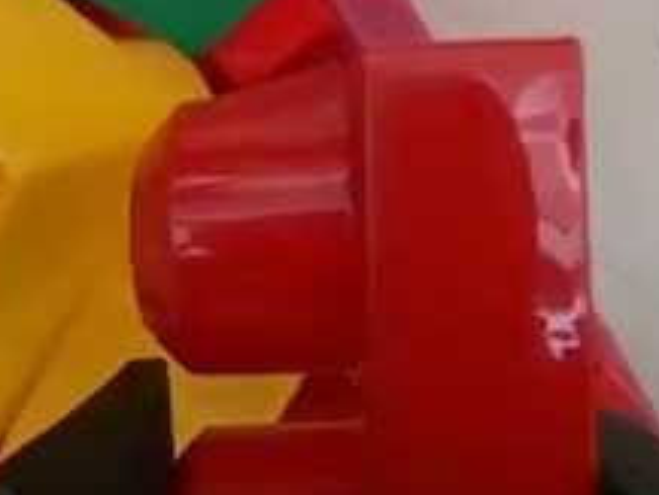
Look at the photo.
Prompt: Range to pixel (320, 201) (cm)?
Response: Roughly 8 cm.

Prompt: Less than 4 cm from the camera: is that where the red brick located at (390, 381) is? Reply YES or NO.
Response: NO

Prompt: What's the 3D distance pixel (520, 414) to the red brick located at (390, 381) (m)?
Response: Approximately 0.01 m.

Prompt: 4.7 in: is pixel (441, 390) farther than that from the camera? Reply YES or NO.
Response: NO

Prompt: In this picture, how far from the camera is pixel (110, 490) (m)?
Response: The camera is 0.07 m from pixel (110, 490).

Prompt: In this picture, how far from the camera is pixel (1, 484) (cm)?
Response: I'd estimate 7 cm.

